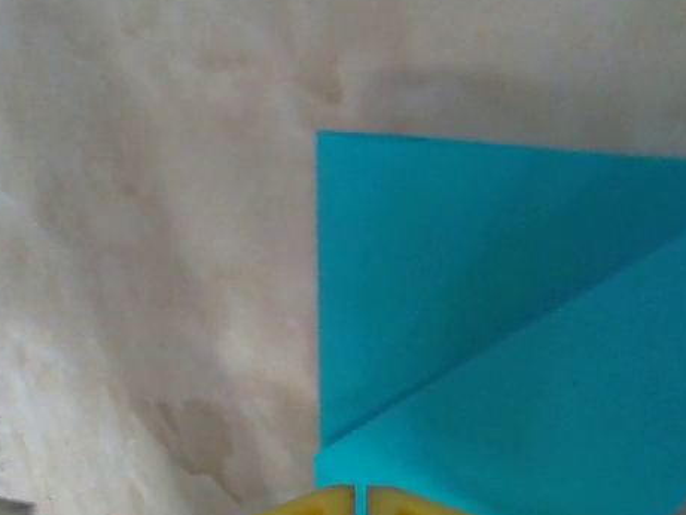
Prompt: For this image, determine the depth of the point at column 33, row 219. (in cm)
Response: about 23.6cm

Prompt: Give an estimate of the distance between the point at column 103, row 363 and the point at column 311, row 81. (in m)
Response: about 0.141m

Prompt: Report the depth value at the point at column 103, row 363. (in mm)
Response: about 210mm

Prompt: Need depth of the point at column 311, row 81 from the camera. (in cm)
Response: about 11.9cm

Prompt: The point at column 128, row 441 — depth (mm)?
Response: about 204mm

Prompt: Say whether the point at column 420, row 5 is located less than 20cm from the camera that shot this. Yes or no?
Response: yes

